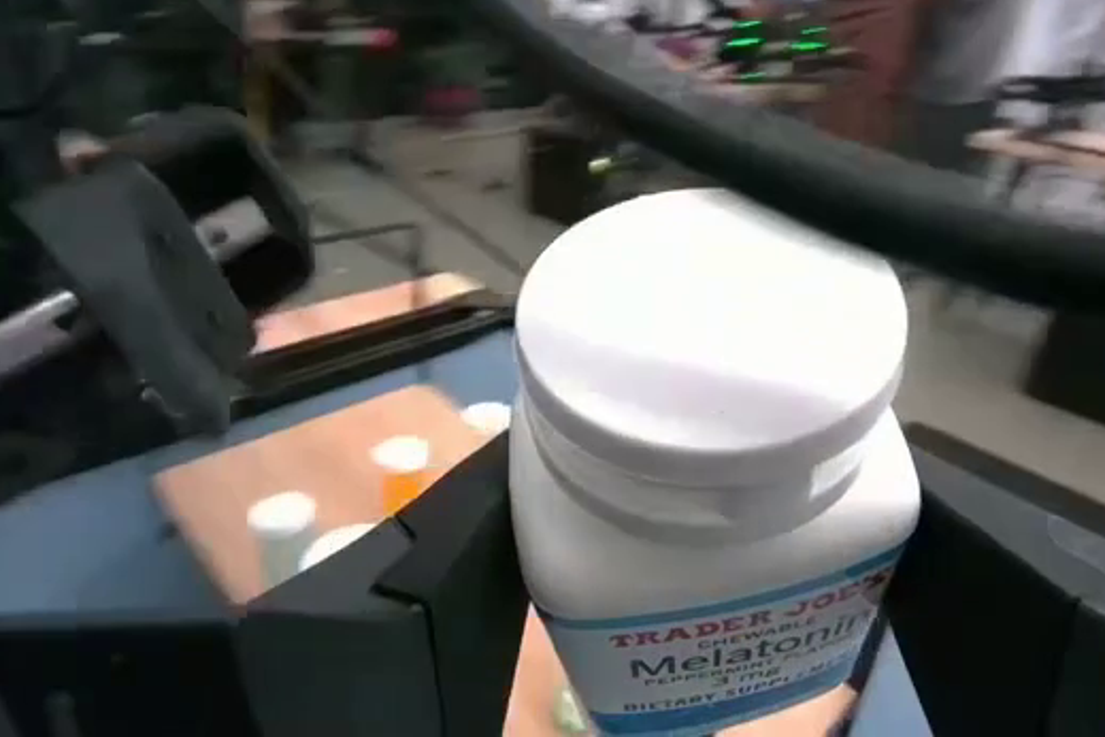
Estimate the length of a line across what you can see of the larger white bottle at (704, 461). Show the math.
Physical span ≈ 4.6 cm
Edge pixels: (512, 475), (905, 447)
Span in pixels = √((905 - 512)² + (475 - 447)²) = 394 px
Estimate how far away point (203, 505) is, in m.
0.44
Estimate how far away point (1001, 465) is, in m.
2.09
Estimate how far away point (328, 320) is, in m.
0.78
